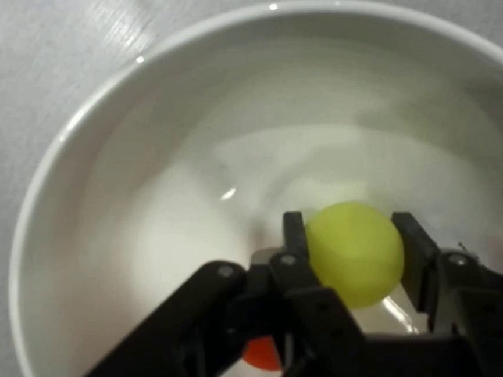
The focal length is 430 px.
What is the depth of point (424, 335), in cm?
9.7
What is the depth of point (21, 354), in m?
0.13
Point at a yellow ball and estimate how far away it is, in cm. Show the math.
Location: (355, 259)
Edge pixels: (330, 205), (383, 299)
Apparent span = sqrt((383 - 330)^2 + (299 - 205)^2) = 108 px
Actual span ≈ 3.7 cm
Depth = focal length * actual span / apparent span = 430 * 3.7 / 108 = 14.7 cm
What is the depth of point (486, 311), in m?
0.10
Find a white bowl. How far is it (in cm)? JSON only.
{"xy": [323, 8], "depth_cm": 10.1}
